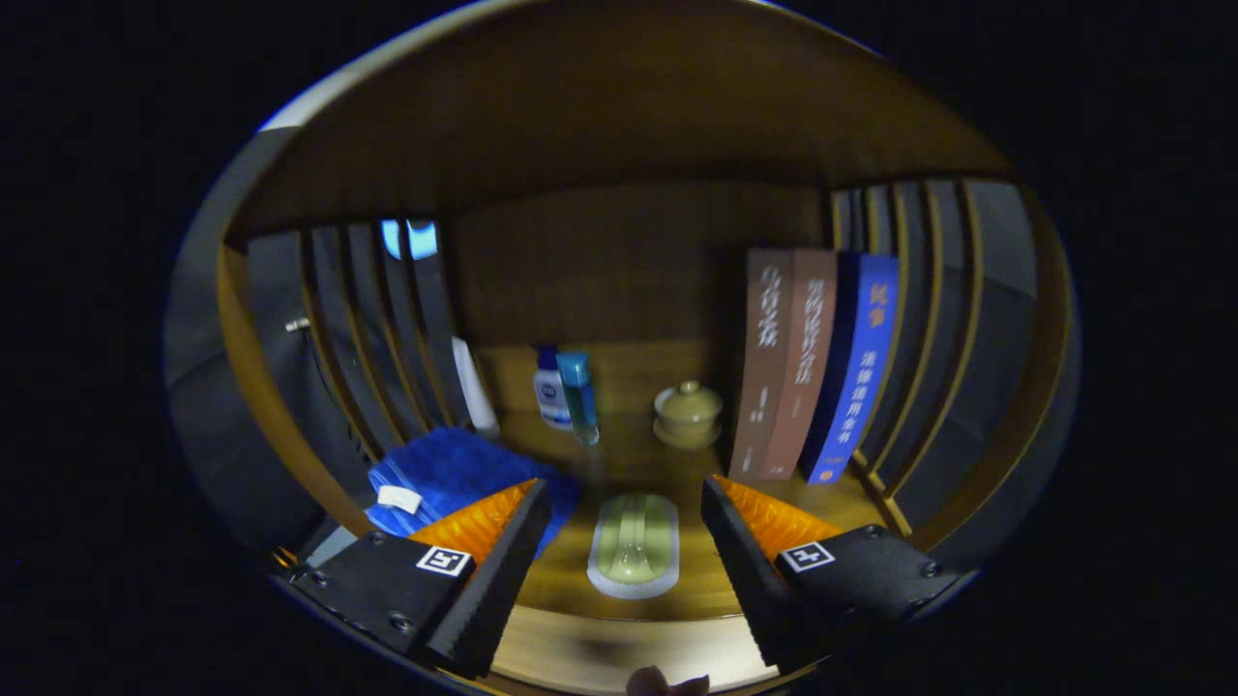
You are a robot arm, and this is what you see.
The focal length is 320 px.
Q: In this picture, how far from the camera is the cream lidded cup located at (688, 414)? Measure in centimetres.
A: The distance from the camera to the cream lidded cup located at (688, 414) is 34.5 centimetres.
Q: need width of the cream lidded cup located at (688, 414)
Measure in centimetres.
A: The span of the cream lidded cup located at (688, 414) from edge to edge is 7.2 centimetres.
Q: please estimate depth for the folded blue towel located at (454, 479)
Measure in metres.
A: The distance between the lens and the folded blue towel located at (454, 479) is 0.246 metres.
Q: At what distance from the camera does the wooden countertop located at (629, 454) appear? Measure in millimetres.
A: The wooden countertop located at (629, 454) sits 370 millimetres from the camera.
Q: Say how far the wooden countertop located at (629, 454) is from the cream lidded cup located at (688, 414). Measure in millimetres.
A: The 3D distance between the wooden countertop located at (629, 454) and the cream lidded cup located at (688, 414) comes to 94 millimetres.
